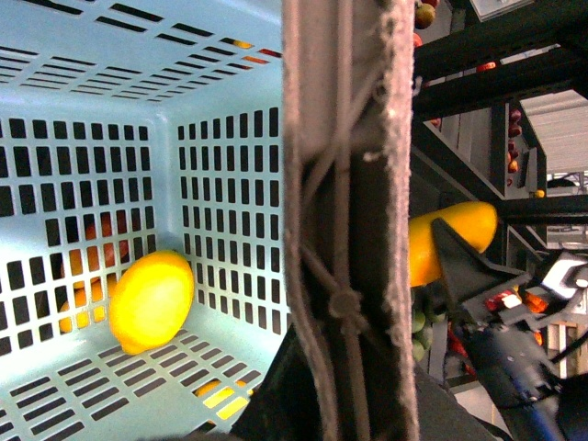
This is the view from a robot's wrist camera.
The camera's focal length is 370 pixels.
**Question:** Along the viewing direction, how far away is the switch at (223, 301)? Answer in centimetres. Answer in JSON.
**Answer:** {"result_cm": null}

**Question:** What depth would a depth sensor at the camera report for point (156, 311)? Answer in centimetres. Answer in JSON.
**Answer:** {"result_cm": 29.7}

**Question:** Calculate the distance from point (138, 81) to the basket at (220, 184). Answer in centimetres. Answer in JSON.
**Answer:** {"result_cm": 9.6}

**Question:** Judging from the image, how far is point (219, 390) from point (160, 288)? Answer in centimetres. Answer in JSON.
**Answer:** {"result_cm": 9.5}

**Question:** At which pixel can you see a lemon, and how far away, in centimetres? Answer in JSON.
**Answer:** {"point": [152, 299], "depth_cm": 29.5}

